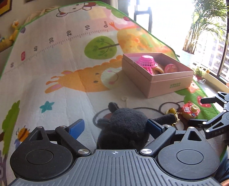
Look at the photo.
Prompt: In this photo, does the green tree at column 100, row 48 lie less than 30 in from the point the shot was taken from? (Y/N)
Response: Y

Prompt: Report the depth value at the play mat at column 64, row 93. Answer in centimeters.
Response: The play mat at column 64, row 93 sits about 29.1 cm away.

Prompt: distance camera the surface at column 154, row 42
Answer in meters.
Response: The camera is 0.558 m from the surface at column 154, row 42.

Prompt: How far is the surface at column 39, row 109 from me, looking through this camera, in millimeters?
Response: Approximately 231 mm.

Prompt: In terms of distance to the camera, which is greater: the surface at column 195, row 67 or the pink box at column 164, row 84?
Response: It would be the surface at column 195, row 67.

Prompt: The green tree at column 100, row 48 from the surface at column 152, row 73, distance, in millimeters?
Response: The distance is about 300 mm.

